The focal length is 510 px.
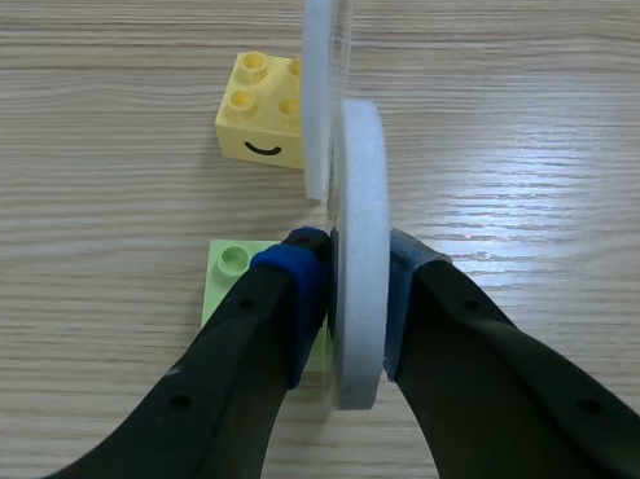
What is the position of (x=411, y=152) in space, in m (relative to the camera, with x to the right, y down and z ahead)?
(0.033, -0.032, 0.187)

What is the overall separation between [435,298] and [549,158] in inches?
3.94

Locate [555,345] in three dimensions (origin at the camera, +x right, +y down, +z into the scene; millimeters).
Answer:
(73, 33, 160)

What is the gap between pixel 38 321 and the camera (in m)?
0.161

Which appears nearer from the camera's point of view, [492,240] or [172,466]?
[172,466]

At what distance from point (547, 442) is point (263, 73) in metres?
0.141

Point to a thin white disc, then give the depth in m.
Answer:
(363, 175), 0.115 m

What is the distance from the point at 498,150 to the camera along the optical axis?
0.615 ft

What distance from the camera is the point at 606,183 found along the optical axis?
18.3 centimetres

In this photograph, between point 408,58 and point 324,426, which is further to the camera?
point 408,58

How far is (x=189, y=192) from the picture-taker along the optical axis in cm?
18.0

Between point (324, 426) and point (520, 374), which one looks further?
point (324, 426)

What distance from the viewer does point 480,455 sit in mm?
103

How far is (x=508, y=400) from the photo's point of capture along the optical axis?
0.302ft

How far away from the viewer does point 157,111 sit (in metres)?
0.194

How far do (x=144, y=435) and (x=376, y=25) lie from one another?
18.7 cm

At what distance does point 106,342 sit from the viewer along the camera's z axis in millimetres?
159

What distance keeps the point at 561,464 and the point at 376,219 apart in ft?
0.186
